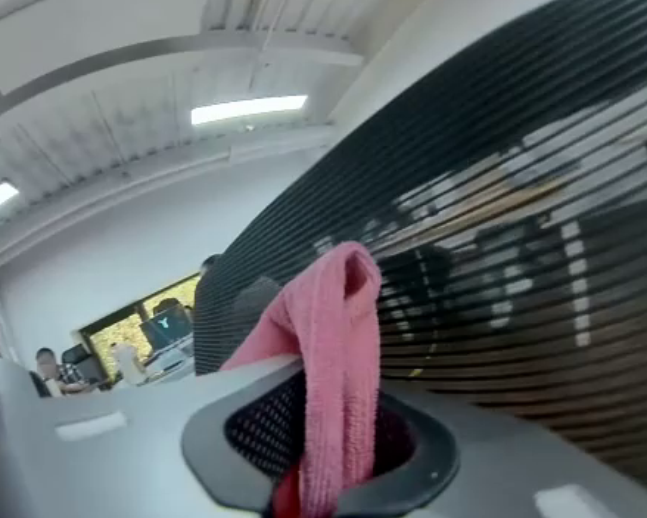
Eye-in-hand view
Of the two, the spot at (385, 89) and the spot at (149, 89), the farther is the spot at (385, 89).
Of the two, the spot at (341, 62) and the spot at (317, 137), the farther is the spot at (317, 137).
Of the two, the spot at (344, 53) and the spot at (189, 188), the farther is the spot at (189, 188).
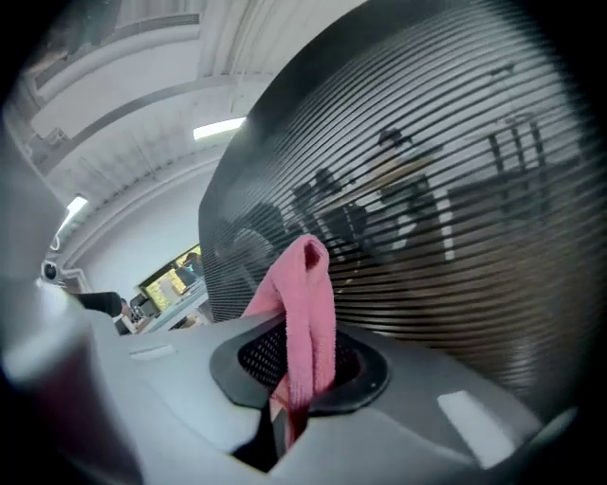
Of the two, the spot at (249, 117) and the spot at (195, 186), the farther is the spot at (195, 186).
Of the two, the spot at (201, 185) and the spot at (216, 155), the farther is the spot at (201, 185).
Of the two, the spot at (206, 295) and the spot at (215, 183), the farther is the spot at (206, 295).
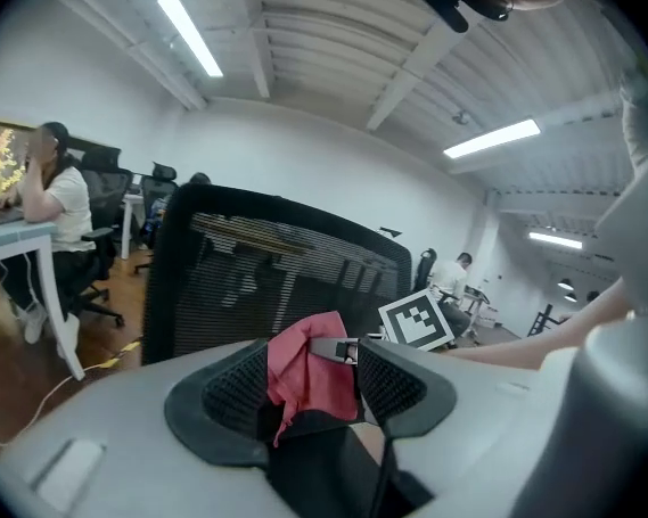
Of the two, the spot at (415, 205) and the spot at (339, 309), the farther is the spot at (415, 205).
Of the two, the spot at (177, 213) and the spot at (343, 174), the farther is the spot at (343, 174).
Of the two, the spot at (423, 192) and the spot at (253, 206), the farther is the spot at (423, 192).
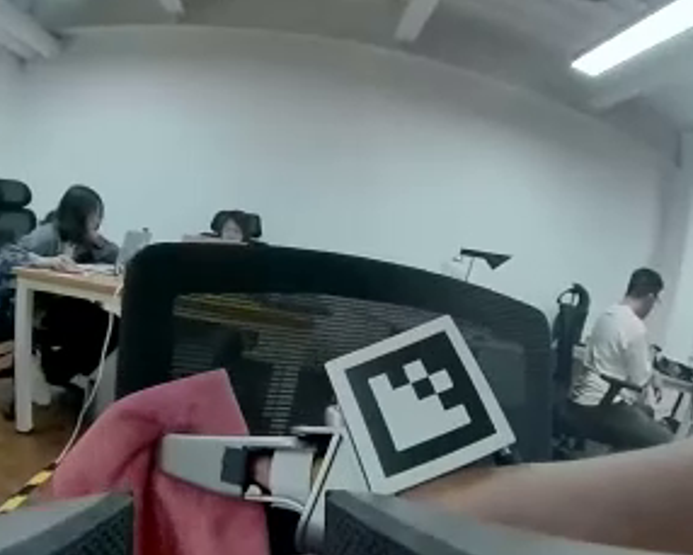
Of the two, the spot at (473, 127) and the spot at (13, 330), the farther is the spot at (473, 127).
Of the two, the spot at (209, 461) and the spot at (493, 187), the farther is the spot at (493, 187).
